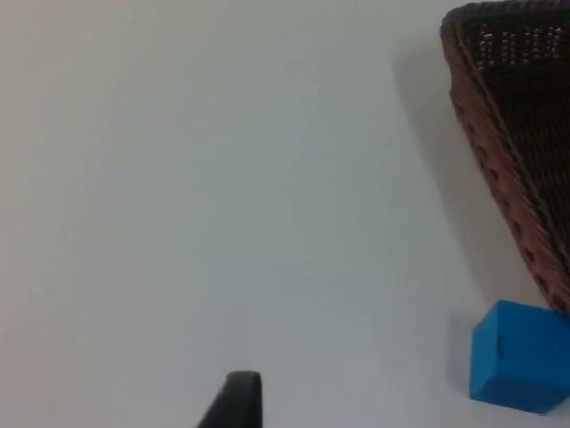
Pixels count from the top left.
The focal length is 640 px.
[request] How far away does the big blue cube at [523, 355] sit from the point where this was shot?
[A] 37.7cm
[B] 22.9cm
[reply] A
[request] How far away does the spot at [267, 123] sit from the point where this was shot?
[A] 219.8cm
[B] 26.5cm
[C] 53.6cm
[D] 108.6cm
[reply] C
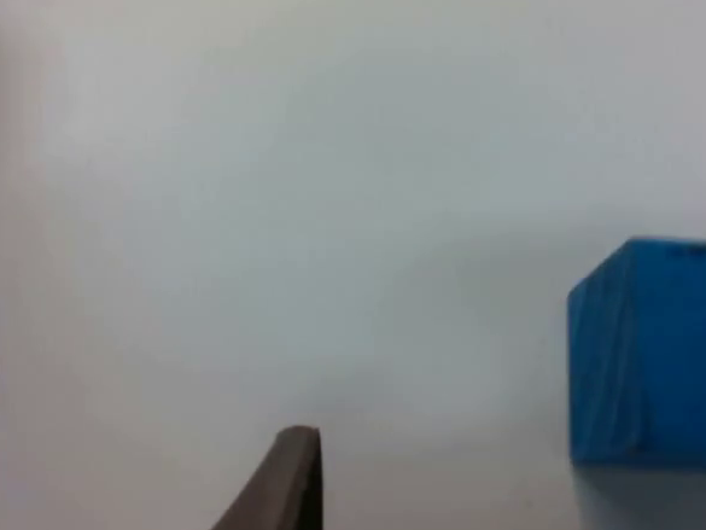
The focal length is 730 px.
[request] How far away does the spot at [232, 529] sit from the point where this was shot?
[A] 8.3cm
[B] 4.1cm
[reply] A
[request] How far away does the large blue block at [655, 353] sit from the point where this was shot?
[A] 16.4cm
[B] 33.2cm
[reply] A
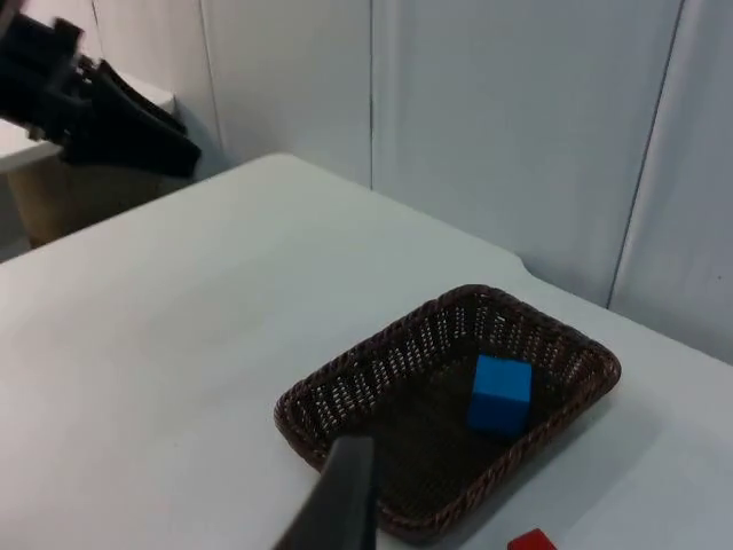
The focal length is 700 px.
[request] How far away does the basket at [344, 395] sit from the point where this was shot?
[A] 112.5cm
[B] 65.7cm
[C] 38.4cm
[D] 192.5cm
[reply] B
[request] How far away does the spot at [531, 387] sit from the point where this was shot?
[A] 127.0cm
[B] 71.1cm
[reply] B
